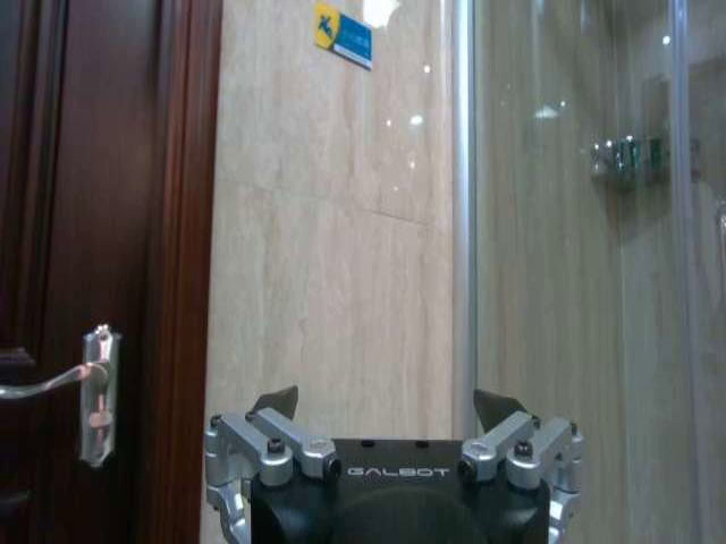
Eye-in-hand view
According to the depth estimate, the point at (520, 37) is 98 centimetres from the camera.
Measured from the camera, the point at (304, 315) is 60 centimetres away.
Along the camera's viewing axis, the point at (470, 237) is 79 centimetres out.
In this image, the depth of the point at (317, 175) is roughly 63 centimetres.
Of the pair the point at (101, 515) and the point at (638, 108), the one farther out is the point at (638, 108).
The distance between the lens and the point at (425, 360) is 74 centimetres.
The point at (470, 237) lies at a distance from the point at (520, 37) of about 49 centimetres.
